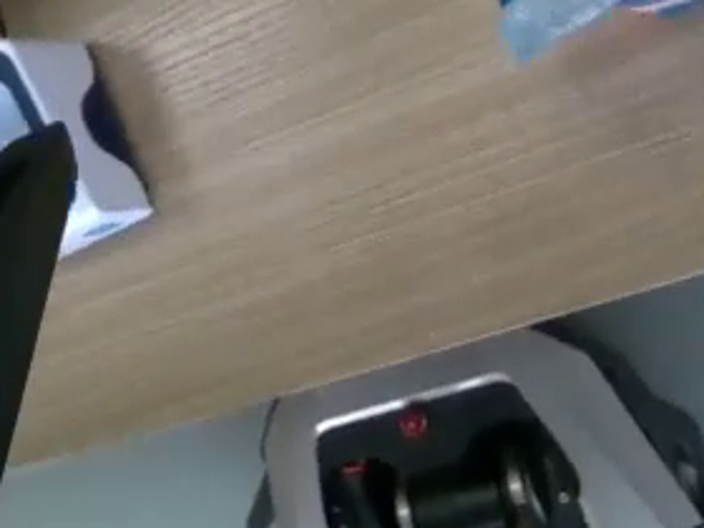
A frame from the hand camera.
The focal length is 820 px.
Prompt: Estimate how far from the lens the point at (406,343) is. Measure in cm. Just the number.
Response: 43.2

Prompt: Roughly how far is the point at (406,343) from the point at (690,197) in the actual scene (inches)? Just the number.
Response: 6.1

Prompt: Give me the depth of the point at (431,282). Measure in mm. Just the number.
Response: 420

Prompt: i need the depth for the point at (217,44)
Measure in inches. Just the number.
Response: 17.1

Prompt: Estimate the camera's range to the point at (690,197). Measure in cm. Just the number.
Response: 37.7

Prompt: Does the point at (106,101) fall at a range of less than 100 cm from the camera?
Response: yes

